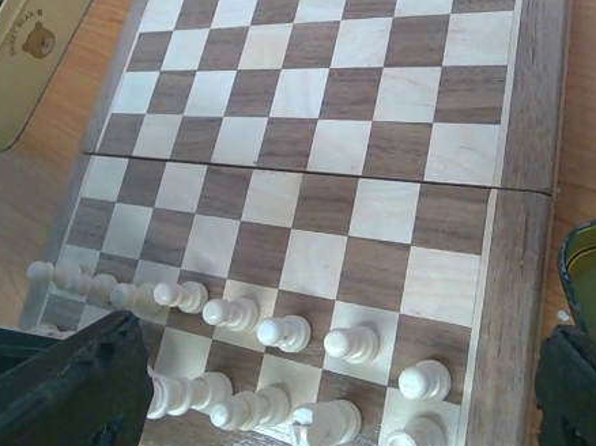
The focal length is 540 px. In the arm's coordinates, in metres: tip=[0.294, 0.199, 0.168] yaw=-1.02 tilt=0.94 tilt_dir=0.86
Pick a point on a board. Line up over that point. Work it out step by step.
Board: at (320, 142)
Spot straight below the gripper: (482, 362)
Offset right in the picture ≈ -0.070 m
Offset up in the picture ≈ 0.106 m
Picture right, in the arm's axes = (cos(yaw), sin(yaw)) = (cos(-1.02), sin(-1.02)) = (0.523, -0.852)
Picture up, in the arm's axes = (-sin(yaw), cos(yaw)) = (0.852, 0.523)
Move = offset right · picture right + offset up · picture up = -0.070 · (0.523, -0.852) + 0.106 · (0.852, 0.523) = (0.054, 0.115) m
Goal = tip + move = (0.294, 0.199) + (0.054, 0.115) = (0.348, 0.314) m
Length of the move = √(0.054² + 0.115²) = 0.127 m
Lined up before the move (within 0.02 m)? 0.127 ≥ 0.02, so no
